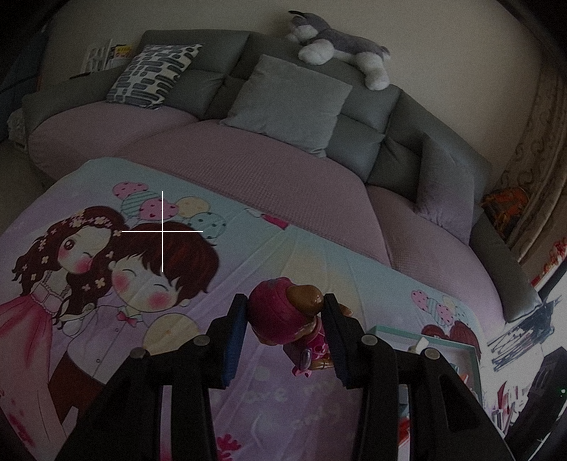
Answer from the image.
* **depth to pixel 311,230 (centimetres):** 43.5
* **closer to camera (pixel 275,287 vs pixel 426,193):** pixel 275,287
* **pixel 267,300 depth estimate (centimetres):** 10.3
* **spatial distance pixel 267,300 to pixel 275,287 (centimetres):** 0.9
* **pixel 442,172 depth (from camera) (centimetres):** 71.3
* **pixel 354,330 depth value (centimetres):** 8.1
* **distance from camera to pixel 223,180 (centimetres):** 44.3
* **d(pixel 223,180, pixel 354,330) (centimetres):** 43.2
